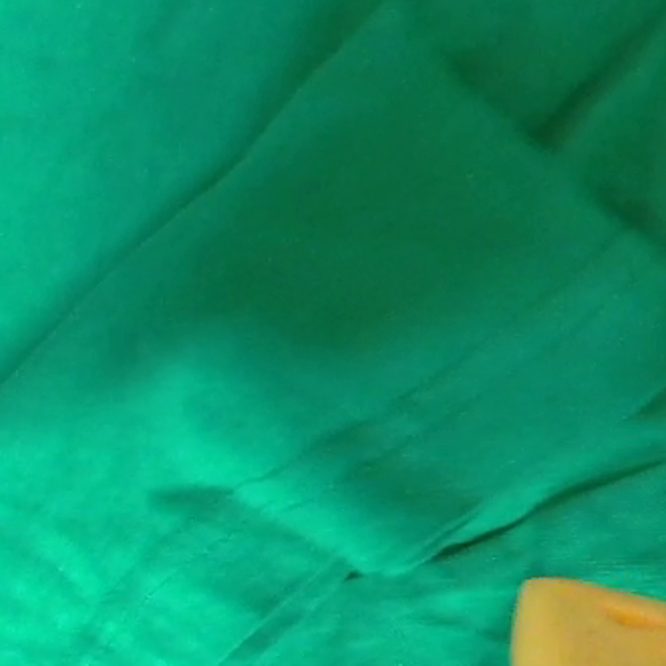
how far do the fingers have to go forward to get to the folded-in sleeve @ 427,345
(Unit: millimeters) Roughly is fine.
About 62 mm.

Is the gripper to the left of the folded-in sleeve @ 427,345 in the image? True or false?
True.

Homework: in the wrist camera image, how far above or below the gripper axis is the folded-in sleeve @ 427,345? (Unit: millimeters) Roughly is fine.
Up: 5 mm.

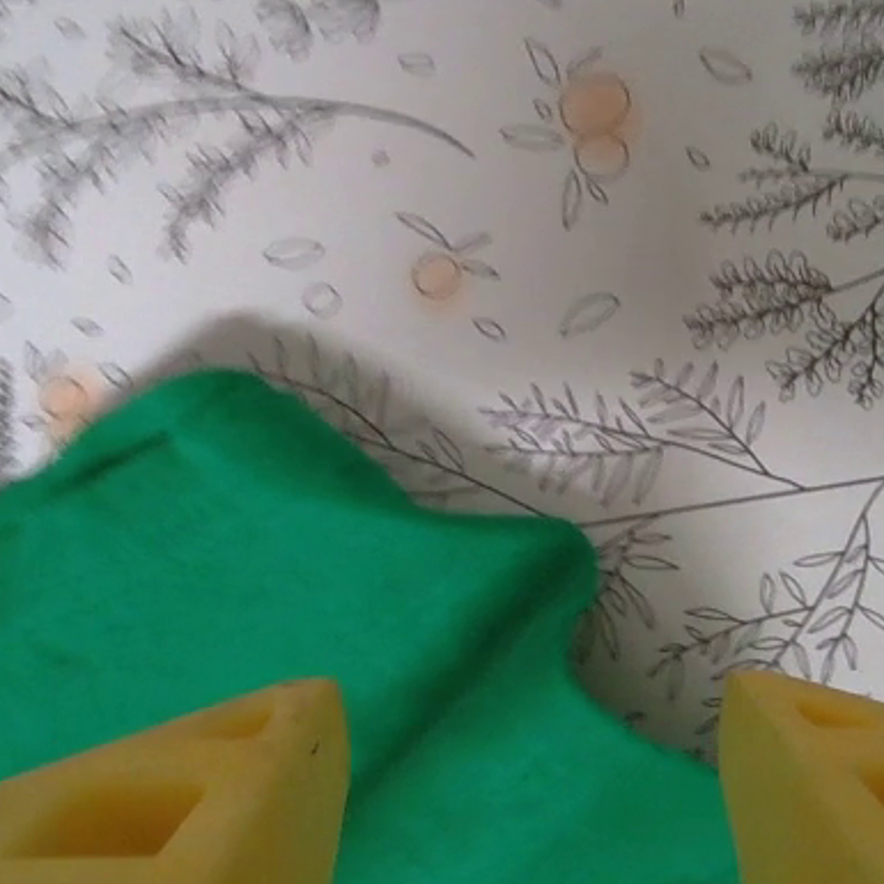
how far do the fingers have to go forward to get to the dark green t-shirt @ 242,584
(Unit: millimeters) Roughly is fine.
About 58 mm.

Is the gripper to the left of the dark green t-shirt @ 242,584 in the image? True or false?
False.

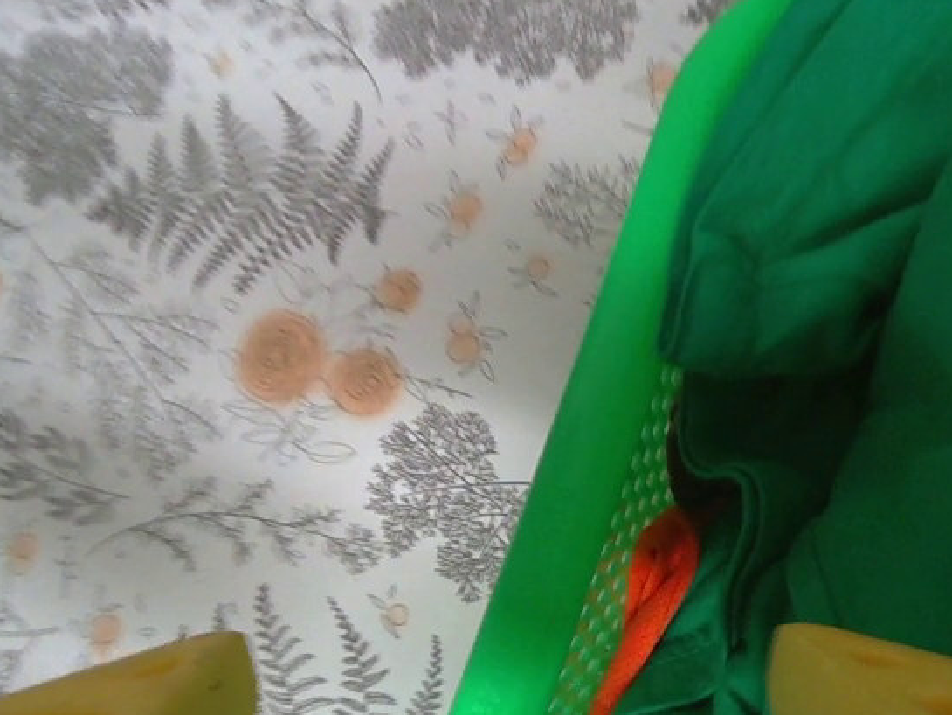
how far do the fingers have to go forward to get to the basket @ 591,471
(Unit: millimeters) Roughly is fine.
About 58 mm.

Is the gripper to the left of the dark green t-shirt @ 884,331 in the image? True or false?
True.

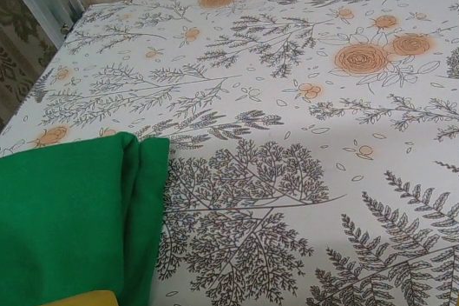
how far do the fingers have to go forward to get to the folded dark green t-shirt @ 64,223
(Unit: millimeters) Roughly is fine.
About 62 mm.

Is the gripper to the left of the folded dark green t-shirt @ 64,223 in the image? True or false?
False.

